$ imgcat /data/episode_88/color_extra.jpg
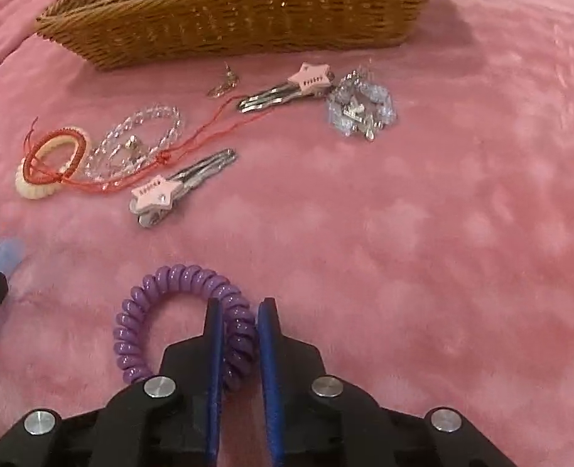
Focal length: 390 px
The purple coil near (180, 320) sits 13.4 centimeters from the camera.
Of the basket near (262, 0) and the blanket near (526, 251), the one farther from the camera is the basket.
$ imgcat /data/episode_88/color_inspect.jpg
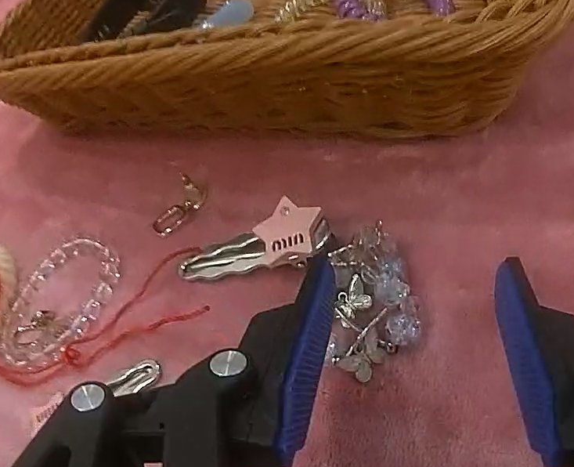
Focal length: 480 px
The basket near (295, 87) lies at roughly 14.5 centimeters from the camera.
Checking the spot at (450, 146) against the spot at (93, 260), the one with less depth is the spot at (450, 146).
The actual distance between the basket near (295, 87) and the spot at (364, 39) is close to 3.8 centimeters.
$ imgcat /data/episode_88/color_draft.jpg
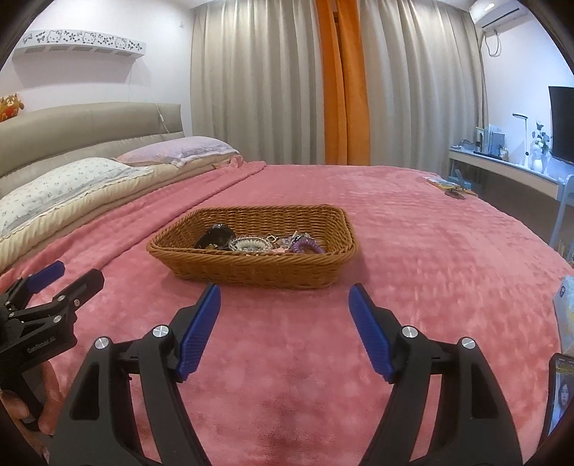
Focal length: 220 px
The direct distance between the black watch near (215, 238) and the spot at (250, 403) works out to 25.3 centimeters.
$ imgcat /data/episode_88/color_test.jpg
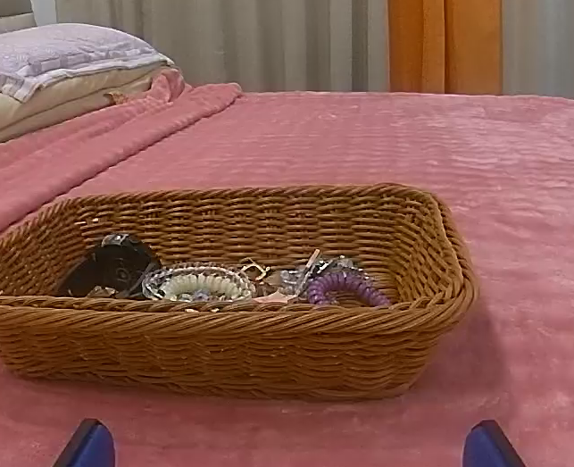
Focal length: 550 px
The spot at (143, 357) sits 25.3 centimeters from the camera.
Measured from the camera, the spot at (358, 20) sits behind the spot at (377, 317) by 167.6 centimeters.
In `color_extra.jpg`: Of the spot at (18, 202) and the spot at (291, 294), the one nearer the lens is the spot at (291, 294).
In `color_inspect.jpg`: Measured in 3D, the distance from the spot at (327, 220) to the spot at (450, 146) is 5.0 centimeters.
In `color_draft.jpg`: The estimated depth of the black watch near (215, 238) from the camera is 33.7 centimeters.
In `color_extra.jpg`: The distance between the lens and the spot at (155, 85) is 22.6 centimeters.
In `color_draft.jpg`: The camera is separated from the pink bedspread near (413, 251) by 33.0 centimeters.
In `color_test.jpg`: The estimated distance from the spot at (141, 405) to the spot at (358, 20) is 187.2 centimeters.
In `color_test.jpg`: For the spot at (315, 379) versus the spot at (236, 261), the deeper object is the spot at (236, 261).
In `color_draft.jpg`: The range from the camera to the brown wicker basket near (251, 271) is 25.9 centimeters.
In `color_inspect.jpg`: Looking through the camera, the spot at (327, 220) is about 15.8 centimeters away.
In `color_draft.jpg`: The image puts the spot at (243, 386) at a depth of 15.0 centimeters.
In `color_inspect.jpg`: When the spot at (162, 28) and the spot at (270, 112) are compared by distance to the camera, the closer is the spot at (270, 112).
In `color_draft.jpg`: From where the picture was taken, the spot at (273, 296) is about 26.4 centimeters away.
